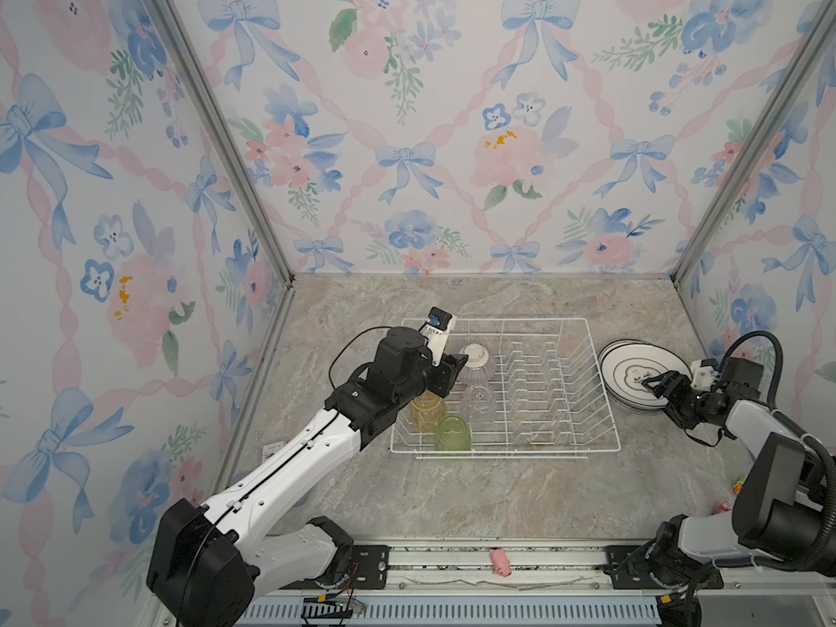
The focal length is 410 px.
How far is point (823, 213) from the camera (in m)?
0.786
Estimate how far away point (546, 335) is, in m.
1.100
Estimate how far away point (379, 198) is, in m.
1.063
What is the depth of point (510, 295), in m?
1.186
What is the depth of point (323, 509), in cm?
82.1
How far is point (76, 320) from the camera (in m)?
0.565
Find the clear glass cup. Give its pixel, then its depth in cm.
(478, 400), 85.4 cm
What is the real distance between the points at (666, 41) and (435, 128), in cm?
49.0
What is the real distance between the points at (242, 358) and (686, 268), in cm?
125.4
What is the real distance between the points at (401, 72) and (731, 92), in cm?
69.5
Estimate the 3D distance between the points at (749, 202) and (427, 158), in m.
0.776
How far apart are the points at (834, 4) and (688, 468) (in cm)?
90.3
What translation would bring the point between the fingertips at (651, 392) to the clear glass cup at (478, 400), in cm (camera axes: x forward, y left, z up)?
-6.6, 39.0, -0.4
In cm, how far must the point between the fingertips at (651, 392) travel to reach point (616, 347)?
14.6
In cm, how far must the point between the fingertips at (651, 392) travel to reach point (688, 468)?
17.0
